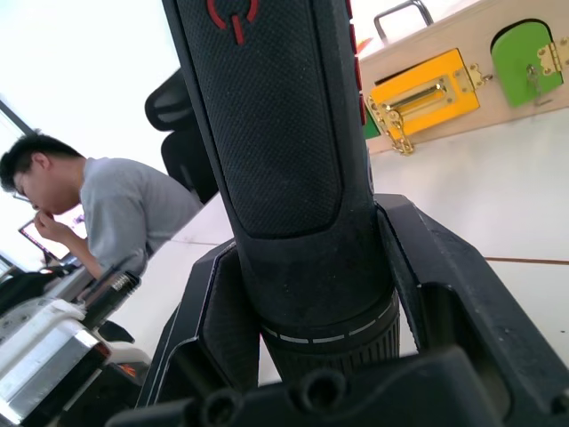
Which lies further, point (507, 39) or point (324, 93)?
point (507, 39)

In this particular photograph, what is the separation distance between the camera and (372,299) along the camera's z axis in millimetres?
76

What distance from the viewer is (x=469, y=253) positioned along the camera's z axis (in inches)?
2.43

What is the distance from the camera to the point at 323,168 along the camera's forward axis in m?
0.064

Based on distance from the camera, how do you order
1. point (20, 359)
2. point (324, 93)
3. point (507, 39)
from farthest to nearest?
point (507, 39), point (20, 359), point (324, 93)

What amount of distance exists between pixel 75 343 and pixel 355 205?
10.6 centimetres

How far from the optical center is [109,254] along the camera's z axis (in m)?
0.920

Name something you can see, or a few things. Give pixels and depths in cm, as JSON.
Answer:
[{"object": "grey shirt", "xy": [124, 213], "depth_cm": 92.3}]

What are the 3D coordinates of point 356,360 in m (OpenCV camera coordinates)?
(0.017, 0.034, 0.079)

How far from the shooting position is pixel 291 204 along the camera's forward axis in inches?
2.62

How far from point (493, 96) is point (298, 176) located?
0.391 m

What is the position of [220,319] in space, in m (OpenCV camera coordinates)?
(-0.012, 0.021, 0.067)

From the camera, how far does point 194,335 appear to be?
0.061m

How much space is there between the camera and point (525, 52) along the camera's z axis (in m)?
0.322

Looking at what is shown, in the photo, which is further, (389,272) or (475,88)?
(475,88)

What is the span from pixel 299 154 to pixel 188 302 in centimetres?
3.6

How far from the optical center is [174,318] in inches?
2.59

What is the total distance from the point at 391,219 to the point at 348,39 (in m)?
0.036
